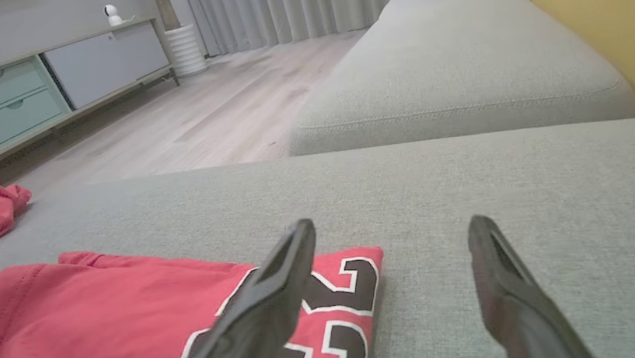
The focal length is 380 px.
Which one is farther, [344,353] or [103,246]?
[103,246]

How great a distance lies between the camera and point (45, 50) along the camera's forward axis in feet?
7.38

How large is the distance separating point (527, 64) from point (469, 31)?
271mm

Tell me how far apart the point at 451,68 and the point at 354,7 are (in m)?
3.24

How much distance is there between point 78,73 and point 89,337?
8.573 ft

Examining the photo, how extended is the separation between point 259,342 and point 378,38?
103.9 centimetres

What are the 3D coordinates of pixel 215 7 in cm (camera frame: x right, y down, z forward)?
(-93.3, -160.4, 388.0)

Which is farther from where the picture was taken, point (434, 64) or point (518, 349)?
point (434, 64)

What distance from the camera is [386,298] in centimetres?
20.5

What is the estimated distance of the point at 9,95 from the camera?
209.4 centimetres

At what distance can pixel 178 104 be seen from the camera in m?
2.61

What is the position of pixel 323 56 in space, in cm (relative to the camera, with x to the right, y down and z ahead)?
(5.4, -89.8, 290.2)

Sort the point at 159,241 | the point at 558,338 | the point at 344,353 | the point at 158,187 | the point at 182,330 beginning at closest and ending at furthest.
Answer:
the point at 558,338 → the point at 344,353 → the point at 182,330 → the point at 159,241 → the point at 158,187

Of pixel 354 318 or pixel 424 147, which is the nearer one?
pixel 354 318

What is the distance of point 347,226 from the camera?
27.5cm

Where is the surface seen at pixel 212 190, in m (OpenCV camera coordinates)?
(-0.105, 0.012, 0.415)

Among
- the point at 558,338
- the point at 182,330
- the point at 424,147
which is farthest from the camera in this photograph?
the point at 424,147

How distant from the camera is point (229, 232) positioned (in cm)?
31.7

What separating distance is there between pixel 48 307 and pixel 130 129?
2331 mm

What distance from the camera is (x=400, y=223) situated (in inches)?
10.14

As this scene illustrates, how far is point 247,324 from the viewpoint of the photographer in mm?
73

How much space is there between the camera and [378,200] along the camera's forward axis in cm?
29.3

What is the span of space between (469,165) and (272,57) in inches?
126.90
